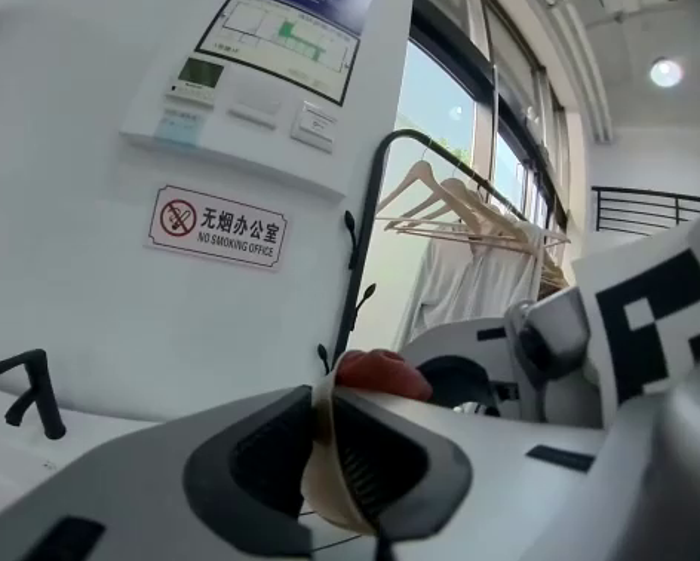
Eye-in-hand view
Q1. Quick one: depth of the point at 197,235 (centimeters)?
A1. 33.8 cm

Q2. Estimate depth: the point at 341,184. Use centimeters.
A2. 41.9 cm

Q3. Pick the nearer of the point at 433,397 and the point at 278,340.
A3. the point at 433,397

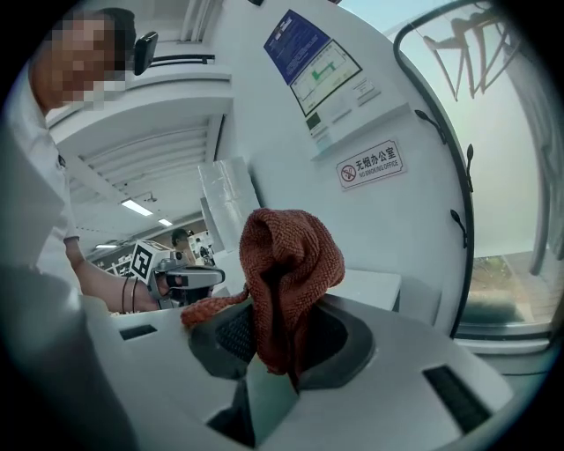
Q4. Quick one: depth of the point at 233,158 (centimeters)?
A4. 99.4 cm

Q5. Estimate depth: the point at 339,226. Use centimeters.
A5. 59.4 cm

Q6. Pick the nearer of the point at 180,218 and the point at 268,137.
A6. the point at 268,137

